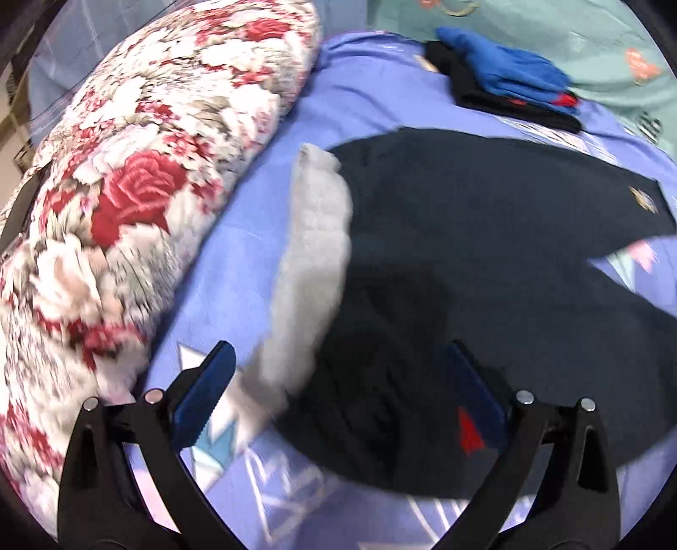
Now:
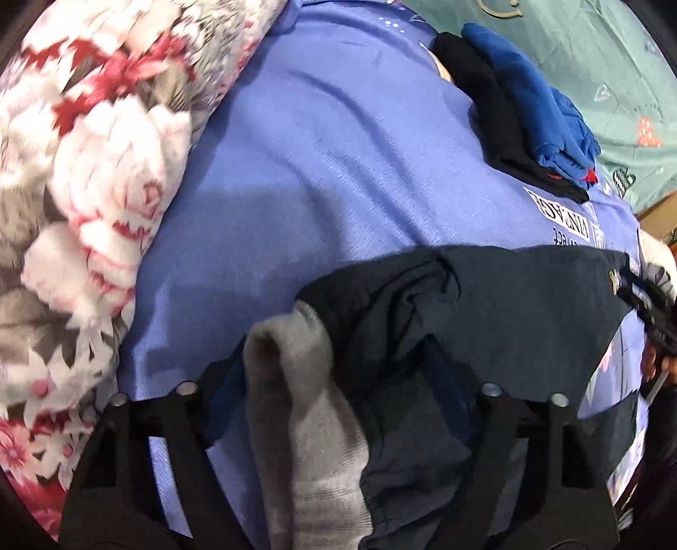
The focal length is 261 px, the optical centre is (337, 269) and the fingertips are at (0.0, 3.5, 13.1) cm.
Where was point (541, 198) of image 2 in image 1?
[515, 122]
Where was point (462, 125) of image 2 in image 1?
[435, 90]
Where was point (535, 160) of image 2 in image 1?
[485, 91]
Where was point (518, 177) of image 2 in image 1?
[489, 112]
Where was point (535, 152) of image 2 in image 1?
[481, 85]
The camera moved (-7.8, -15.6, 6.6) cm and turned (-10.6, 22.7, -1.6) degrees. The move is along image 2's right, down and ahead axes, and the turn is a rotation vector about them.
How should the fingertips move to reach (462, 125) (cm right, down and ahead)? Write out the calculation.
In image 1: (435, 90)
Lens distortion: too large to triangulate
Depth by eye: about 18.6 cm
Right of the camera: about 11.1 cm
Down from the camera: about -12.8 cm
From the fingertips = (right, down, depth) - fingertips = (11.1, -12.8, 18.6) - (0.0, 3.5, 13.1) = (11.1, -16.3, 5.5) cm
Between the fingers? no
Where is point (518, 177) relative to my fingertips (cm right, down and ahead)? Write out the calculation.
In image 1: (489, 112)
Lens distortion: noticeable, but triangulation still works here
Without the rotation = (489, 112) rotated by (10.6, -22.7, 1.6) degrees = (386, 70)
Disparity in x = 386 - 518 = -132 px
Pixels from centre = 386 - 337 = 49 px
Depth = (focal length * move right - pixels from centre * move ahead) / disparity = (261 * (-7.8) - 49 * 6.6) / (-132) = (-2035.8 - 323.4) / (-132) = -2359.2 / (-132) = 17.9 cm
Right of the camera: about 16.0 cm
Down from the camera: about -8.1 cm
From the fingertips = (right, down, depth) - fingertips = (16.0, -8.1, 17.9) - (0.0, 3.5, 13.1) = (16.0, -11.6, 4.8) cm
Between the fingers? no
